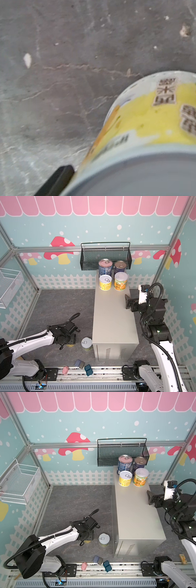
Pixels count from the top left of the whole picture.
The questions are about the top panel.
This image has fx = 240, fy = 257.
Q1. How far off is the spot at (85,9) from whoever took this picture? (in centimetres) Just the number.
A1. 12

Q2. Check which of the spot at (159,49) and the spot at (0,83) is farther from the camera.
A2. spot at (0,83)

Q3. The spot at (137,78) — depth? (in centimetres) Just the number.
A3. 12

Q4. Report the depth value at the spot at (50,36). (in centimetres) Just the number.
A4. 13

Q5. From the viewpoint of this shot, is the spot at (71,17) under 6 centimeters away? Write 1 for yes and 0 for no.
A5. 0

Q6. What's the distance to the spot at (188,79) from the camera position? (in centimetres) Just the number.
A6. 11

